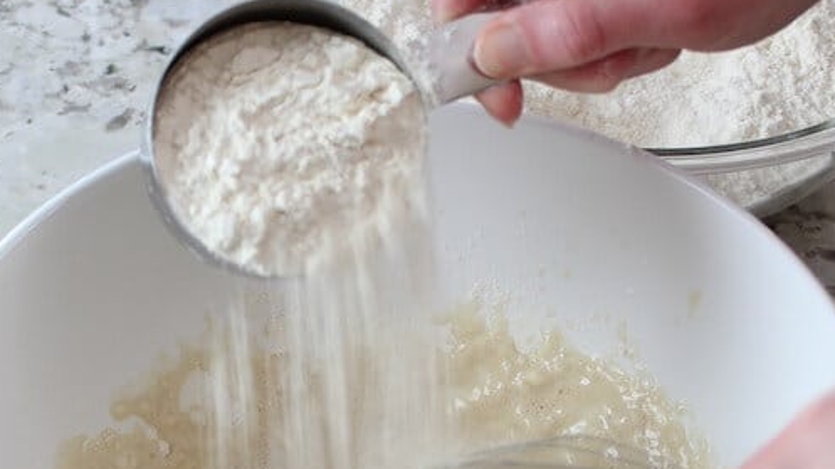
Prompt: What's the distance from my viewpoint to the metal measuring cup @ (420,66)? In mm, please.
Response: 474 mm.

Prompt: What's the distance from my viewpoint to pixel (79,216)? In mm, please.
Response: 504 mm.

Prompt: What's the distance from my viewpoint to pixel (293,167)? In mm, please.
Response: 470 mm.

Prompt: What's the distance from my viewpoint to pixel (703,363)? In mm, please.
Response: 523 mm.

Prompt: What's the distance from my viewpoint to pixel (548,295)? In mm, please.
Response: 554 mm.

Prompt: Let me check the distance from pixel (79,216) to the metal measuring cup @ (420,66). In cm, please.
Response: 10.2 cm.

